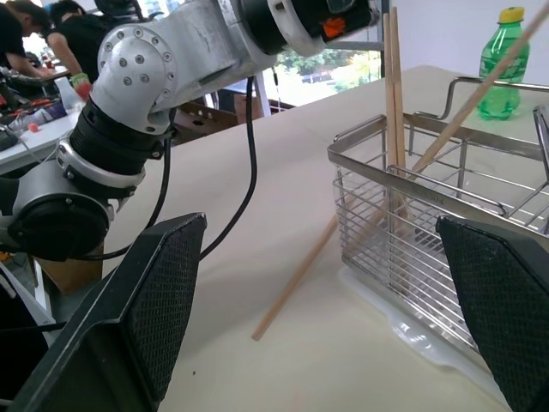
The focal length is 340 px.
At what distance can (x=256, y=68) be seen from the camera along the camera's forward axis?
0.223m

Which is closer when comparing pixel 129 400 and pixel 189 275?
pixel 129 400

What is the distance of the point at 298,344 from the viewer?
29.0 cm

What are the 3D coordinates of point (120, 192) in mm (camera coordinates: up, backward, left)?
(10, -274, 121)

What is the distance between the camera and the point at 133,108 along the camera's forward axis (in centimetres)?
22.9

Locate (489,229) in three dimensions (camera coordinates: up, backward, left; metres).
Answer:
(-0.006, -0.081, -0.053)

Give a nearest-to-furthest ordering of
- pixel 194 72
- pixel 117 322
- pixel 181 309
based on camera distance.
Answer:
1. pixel 117 322
2. pixel 181 309
3. pixel 194 72

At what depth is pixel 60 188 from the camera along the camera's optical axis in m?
0.246

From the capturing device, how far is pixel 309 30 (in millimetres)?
197

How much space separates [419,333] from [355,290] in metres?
0.068

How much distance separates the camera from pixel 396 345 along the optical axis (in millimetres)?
271

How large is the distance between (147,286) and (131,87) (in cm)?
19.2

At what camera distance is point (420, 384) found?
0.243 m

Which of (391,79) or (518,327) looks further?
(391,79)

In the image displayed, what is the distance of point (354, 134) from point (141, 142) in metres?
0.169

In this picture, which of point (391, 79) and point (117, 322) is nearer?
point (117, 322)

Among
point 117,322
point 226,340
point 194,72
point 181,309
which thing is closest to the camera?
point 117,322

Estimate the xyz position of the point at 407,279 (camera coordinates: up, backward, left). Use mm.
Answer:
(-64, -290, -119)

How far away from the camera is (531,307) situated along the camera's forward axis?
6.4 centimetres

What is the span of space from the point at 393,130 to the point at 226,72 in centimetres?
14.1

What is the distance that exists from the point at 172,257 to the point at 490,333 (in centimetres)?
7.4

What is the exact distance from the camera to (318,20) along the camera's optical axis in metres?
0.192

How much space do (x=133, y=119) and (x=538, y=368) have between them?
9.59 inches
